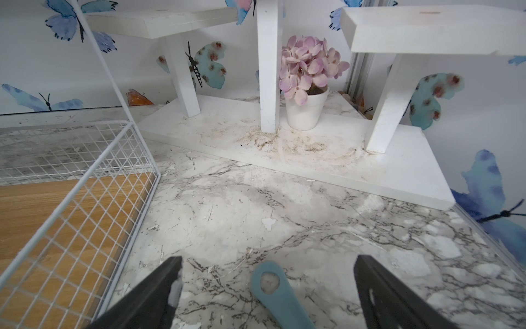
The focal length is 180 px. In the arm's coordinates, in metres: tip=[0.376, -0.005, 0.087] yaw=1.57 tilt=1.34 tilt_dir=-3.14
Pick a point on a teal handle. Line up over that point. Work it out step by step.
Teal handle: pixel (276, 294)
Where the gripper would land: (265, 314)
Error right in the image ≈ 0.008 m
Error up in the image ≈ 0.012 m
Image right, in the arm's axes = (cos(yaw), sin(yaw)) = (cos(1.57), sin(1.57)) = (0.001, 1.000)
Image up, in the arm's axes = (-sin(yaw), cos(yaw)) = (-1.000, 0.001)
Move = error right × image right + error up × image up = 0.008 × (0.001, 1.000) + 0.012 × (-1.000, 0.001) = (-0.012, 0.008) m
New position = tip + move = (0.376, -0.005) + (-0.012, 0.008) = (0.364, 0.003) m
Distance to move = √((-0.012)² + 0.008²) = 0.014 m
Lined up to begin with (within 0.02 m)? 0.014 < 0.02, so yes
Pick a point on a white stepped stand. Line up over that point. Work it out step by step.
White stepped stand: pixel (328, 159)
Where the gripper would land: (265, 314)
Error right in the image ≈ 0.086 m
Error up in the image ≈ 0.159 m
Image right, in the arm's axes = (cos(yaw), sin(yaw)) = (cos(1.57), sin(1.57)) = (0.001, 1.000)
Image up, in the arm's axes = (-sin(yaw), cos(yaw)) = (-1.000, 0.001)
Move = error right × image right + error up × image up = 0.086 × (0.001, 1.000) + 0.159 × (-1.000, 0.001) = (-0.159, 0.086) m
New position = tip + move = (0.376, -0.005) + (-0.159, 0.086) = (0.217, 0.081) m
Distance to move = √((-0.159)² + 0.086²) = 0.181 m
Lined up to begin with (within 0.02 m)? 0.181 ≥ 0.02, so no
